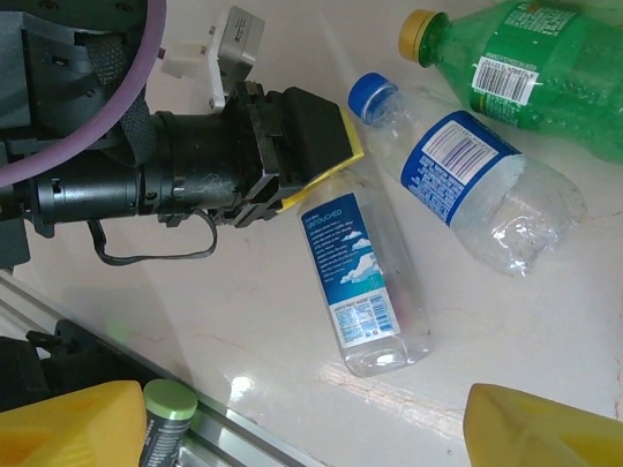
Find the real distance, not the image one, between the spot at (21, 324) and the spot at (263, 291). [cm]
41.0
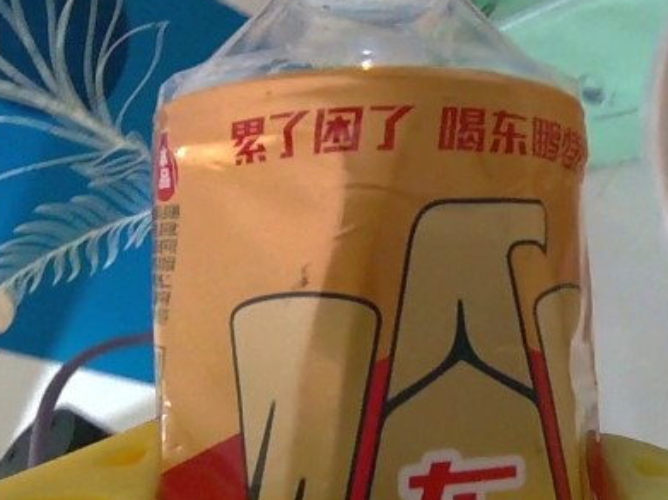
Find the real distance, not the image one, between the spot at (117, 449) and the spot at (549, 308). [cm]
5.5
